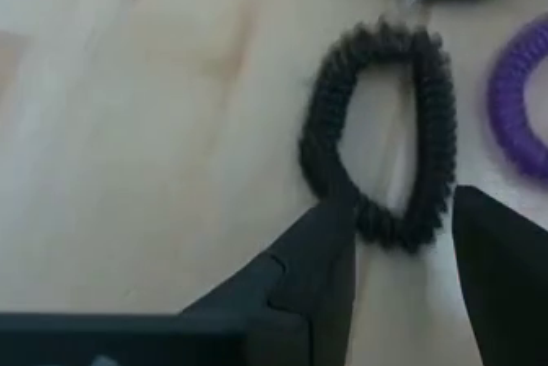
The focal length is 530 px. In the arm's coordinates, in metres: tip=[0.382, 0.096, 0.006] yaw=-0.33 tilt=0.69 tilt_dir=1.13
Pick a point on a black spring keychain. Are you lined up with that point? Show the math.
Black spring keychain: pixel (379, 131)
Spot straight below the gripper: (392, 214)
Gap right in the image ≈ -0.002 m
Gap up in the image ≈ 0.021 m
Image right, in the arm's axes = (cos(yaw), sin(yaw)) = (cos(-0.33), sin(-0.33)) = (0.946, -0.324)
Image up, in the arm's axes = (-sin(yaw), cos(yaw)) = (0.324, 0.946)
Move = gap right · image right + gap up · image up = -0.002 · (0.946, -0.324) + 0.021 · (0.324, 0.946) = (0.005, 0.021) m
New position = tip + move = (0.382, 0.096) + (0.005, 0.021) = (0.387, 0.117) m
Distance to move = √(0.005² + 0.021²) = 0.022 m
Lined up (within 0.02 m)? 0.022 ≥ 0.02, so no
